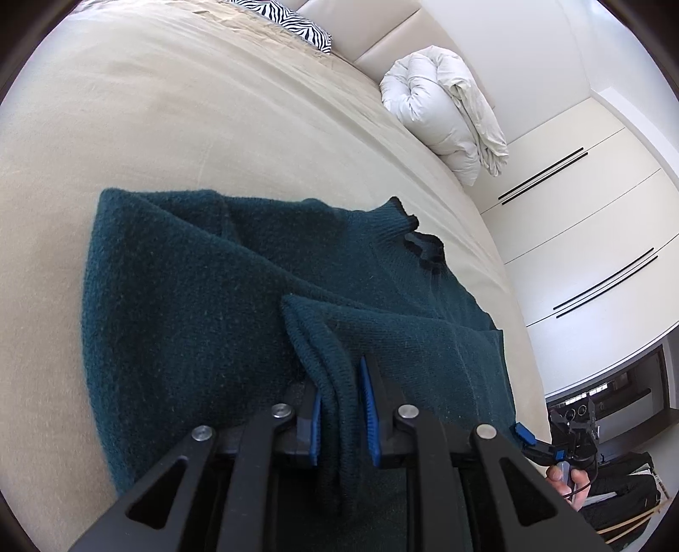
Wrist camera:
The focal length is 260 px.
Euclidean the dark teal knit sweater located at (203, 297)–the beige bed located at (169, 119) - 0.12 m
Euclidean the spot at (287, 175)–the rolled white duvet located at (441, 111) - 1.00 m
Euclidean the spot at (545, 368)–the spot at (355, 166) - 1.80 m
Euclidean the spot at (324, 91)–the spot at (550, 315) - 1.81 m
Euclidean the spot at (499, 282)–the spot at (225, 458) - 0.83 m
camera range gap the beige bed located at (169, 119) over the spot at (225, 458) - 0.05 m
